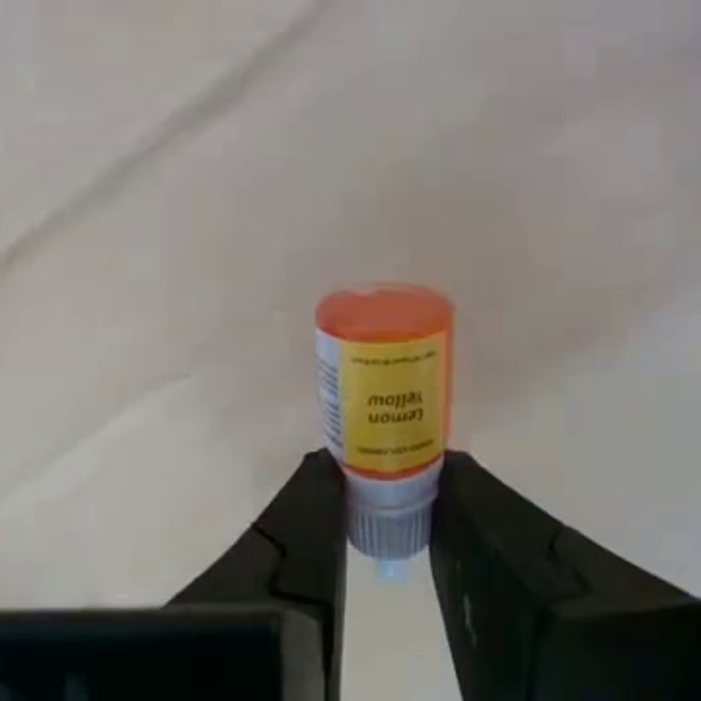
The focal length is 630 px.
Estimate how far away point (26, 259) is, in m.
0.13
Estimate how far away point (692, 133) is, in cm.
11.1
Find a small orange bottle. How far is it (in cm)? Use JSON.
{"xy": [386, 398], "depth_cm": 8.3}
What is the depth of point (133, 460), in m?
0.14
